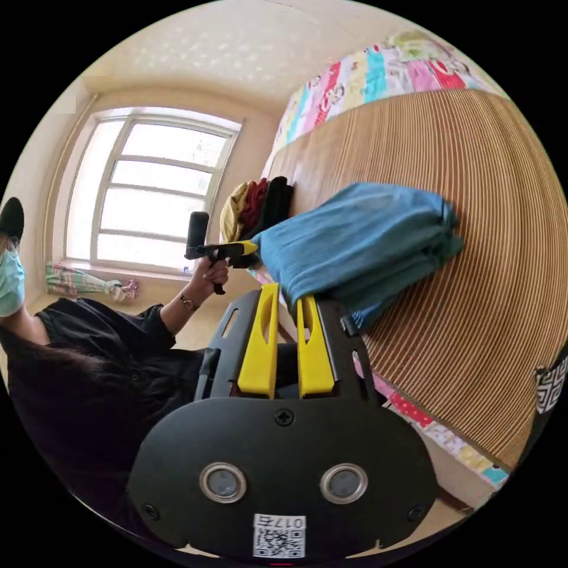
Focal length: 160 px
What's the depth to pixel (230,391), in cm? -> 5.6 cm from the camera.
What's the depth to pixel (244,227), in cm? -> 62.5 cm from the camera.
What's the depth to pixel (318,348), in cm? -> 7.4 cm from the camera.
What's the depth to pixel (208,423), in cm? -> 4.0 cm from the camera.
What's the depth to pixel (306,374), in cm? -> 6.4 cm from the camera.
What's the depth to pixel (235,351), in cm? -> 7.1 cm from the camera.
